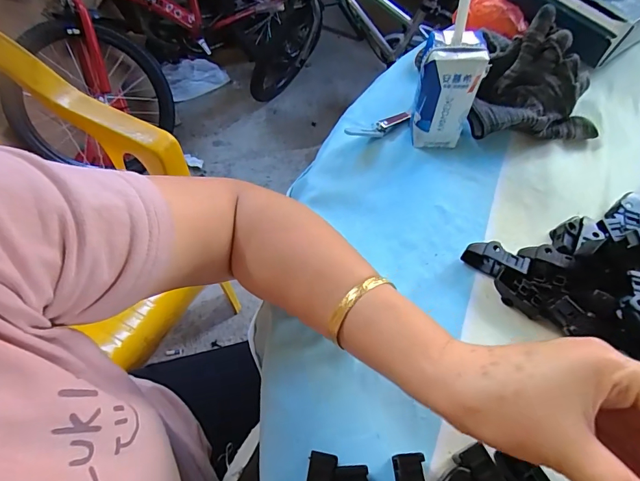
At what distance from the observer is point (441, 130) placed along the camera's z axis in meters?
0.392

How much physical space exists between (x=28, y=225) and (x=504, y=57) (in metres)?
0.436

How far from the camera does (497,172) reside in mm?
402

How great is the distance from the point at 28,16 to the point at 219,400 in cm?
147.0

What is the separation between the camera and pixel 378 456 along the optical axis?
10.63 inches

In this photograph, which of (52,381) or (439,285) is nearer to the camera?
(52,381)

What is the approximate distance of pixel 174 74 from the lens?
70.26 inches

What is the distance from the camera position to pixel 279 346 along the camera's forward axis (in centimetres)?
30.7

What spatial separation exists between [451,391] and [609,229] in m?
0.248

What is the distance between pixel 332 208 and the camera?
1.224 feet

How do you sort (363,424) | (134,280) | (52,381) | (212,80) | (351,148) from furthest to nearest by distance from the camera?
(212,80) → (351,148) → (363,424) → (134,280) → (52,381)

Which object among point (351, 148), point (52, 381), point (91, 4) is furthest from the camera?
point (91, 4)

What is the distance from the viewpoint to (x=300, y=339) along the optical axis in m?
0.308

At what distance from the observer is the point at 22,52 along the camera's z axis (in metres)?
0.761

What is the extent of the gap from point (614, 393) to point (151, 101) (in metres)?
1.651

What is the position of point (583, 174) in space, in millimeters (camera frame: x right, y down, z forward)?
(261, -65, 400)

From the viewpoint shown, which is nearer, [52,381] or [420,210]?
[52,381]

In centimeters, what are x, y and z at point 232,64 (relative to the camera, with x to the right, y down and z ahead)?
(-40.8, -81.7, 187.1)

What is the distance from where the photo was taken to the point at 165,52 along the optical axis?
5.880 ft

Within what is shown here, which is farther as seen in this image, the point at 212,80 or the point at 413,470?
the point at 212,80

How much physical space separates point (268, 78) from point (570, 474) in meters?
1.788

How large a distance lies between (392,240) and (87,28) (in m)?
1.473

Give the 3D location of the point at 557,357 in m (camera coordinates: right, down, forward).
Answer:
(0.112, 0.055, 0.191)
